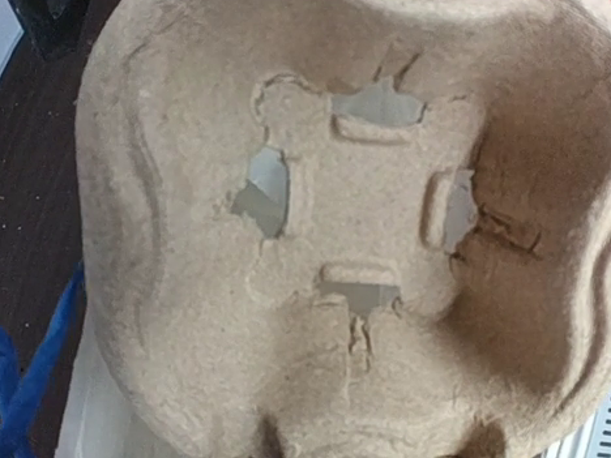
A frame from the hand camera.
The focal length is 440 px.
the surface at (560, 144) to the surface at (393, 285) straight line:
2 inches
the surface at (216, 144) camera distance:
3 inches
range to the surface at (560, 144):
3 inches
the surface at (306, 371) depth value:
3 inches
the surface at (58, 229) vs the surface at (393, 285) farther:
the surface at (58, 229)
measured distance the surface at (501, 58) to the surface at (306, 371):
3 inches
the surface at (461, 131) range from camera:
4 inches
